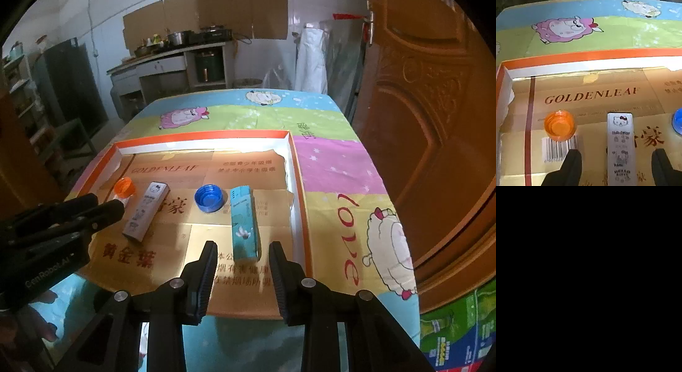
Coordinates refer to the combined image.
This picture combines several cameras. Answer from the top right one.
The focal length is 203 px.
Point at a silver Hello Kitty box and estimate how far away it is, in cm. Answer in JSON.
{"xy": [621, 142], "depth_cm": 18.2}
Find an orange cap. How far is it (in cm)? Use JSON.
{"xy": [559, 124], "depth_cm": 18.9}
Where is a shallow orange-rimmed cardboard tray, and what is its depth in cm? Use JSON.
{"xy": [607, 53], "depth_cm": 25.0}
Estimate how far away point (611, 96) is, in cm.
23.8
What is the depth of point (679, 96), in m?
0.245
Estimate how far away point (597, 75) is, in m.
0.261
